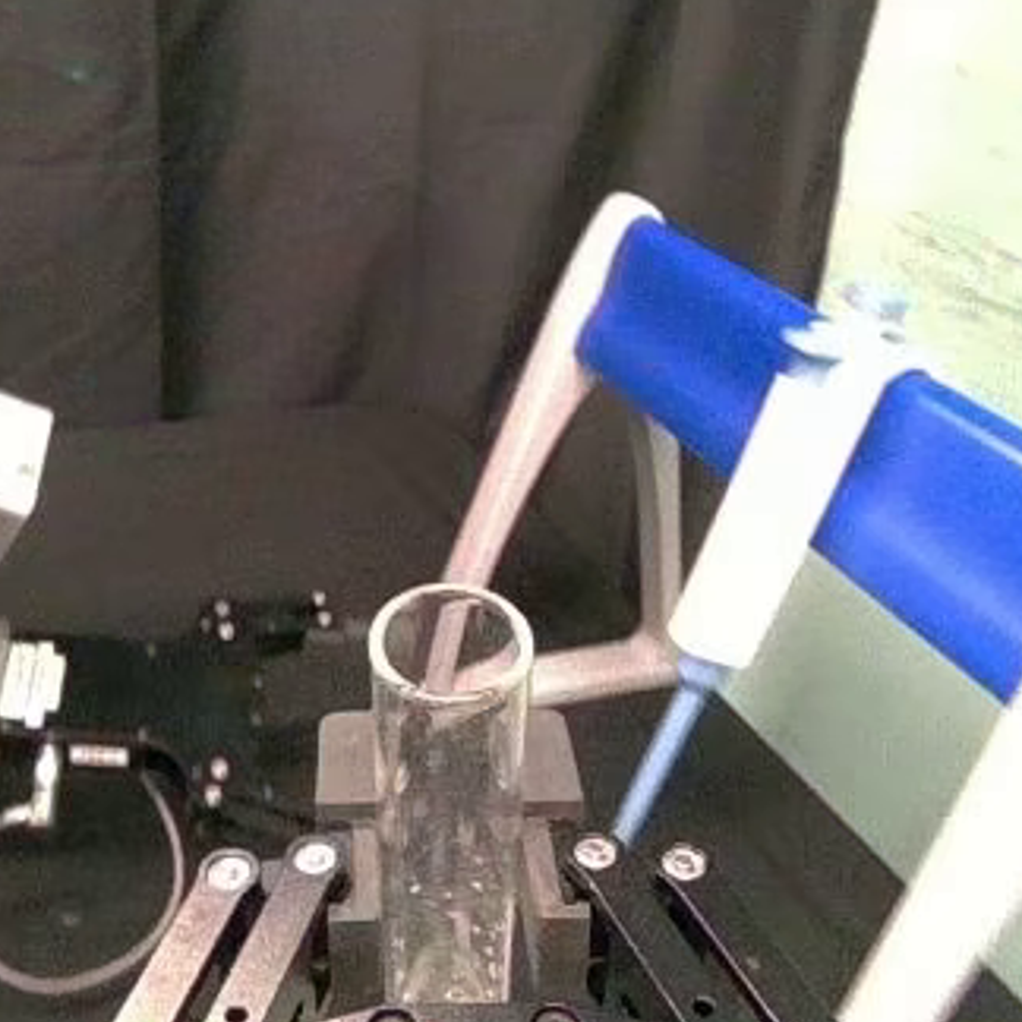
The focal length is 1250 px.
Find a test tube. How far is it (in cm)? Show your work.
Location: (452, 645)
Edges: (380, 793), (522, 793)
Apparent size = 522 - 380 = 142 px
Real size ≈ 1.8 cm
Depth = focal length · real size / apparent size = 1250 · 1.8 / 142 = 15.8 cm
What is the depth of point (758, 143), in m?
0.871
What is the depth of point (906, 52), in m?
0.852
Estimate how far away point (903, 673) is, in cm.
91.9
